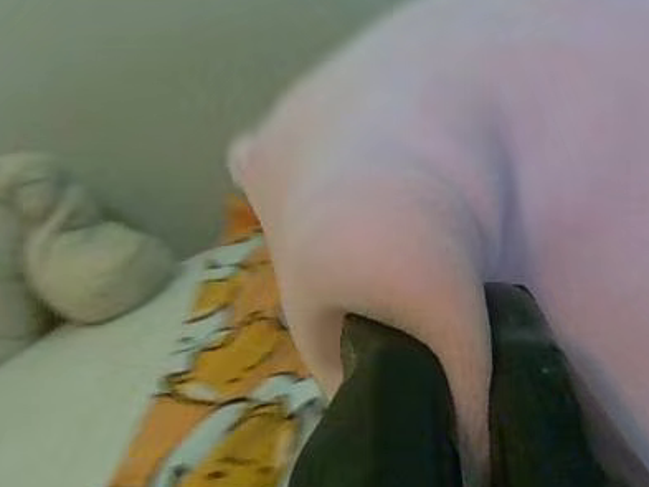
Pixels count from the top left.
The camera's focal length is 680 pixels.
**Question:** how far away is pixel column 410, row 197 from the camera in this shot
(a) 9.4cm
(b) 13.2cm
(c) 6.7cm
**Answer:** a

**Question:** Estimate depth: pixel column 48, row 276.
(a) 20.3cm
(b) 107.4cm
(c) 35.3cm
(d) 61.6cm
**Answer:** b

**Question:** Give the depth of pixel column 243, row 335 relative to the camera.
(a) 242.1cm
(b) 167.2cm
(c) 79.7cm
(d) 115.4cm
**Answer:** c

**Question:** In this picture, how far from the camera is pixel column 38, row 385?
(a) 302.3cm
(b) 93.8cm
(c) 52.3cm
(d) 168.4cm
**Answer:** b

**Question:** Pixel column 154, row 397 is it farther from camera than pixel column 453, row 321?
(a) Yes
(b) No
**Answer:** a

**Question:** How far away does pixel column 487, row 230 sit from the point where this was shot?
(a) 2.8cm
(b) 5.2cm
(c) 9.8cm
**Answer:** c

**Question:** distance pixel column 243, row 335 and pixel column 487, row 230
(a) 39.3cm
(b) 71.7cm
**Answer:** b

